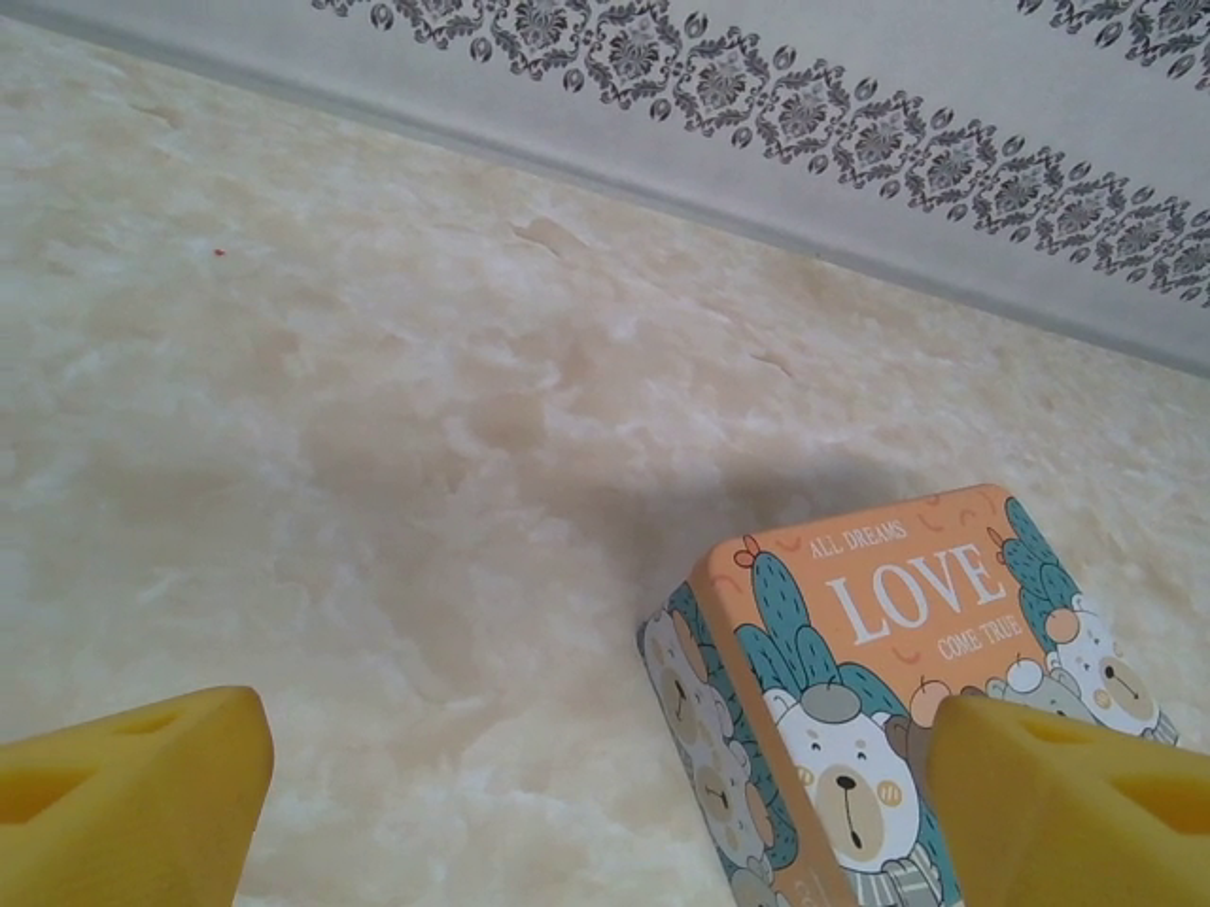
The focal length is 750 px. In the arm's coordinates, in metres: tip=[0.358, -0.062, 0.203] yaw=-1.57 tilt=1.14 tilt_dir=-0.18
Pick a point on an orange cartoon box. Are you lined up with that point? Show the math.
Orange cartoon box: at (804, 660)
Going straight down, the gripper lands at: (387, 905)
Gap right in the picture ≈ 0.117 m
Gap up in the picture ≈ 0.070 m
Picture right, in the arm's axes = (cos(yaw), sin(yaw)) = (cos(-1.57), sin(-1.57)) = (0.001, -1.000)
Picture up, in the arm's axes = (-sin(yaw), cos(yaw)) = (1.000, 0.001)
Move = gap right × picture right + gap up × picture up = 0.117 × (0.001, -1.000) + 0.070 × (1.000, 0.001) = (0.070, -0.117) m
New position = tip + move = (0.358, -0.062) + (0.070, -0.117) = (0.428, -0.179) m
Length of the move = √(0.070² + (-0.117)²) = 0.136 m
Lined up (within 0.02 m)? 0.136 ≥ 0.02, so no
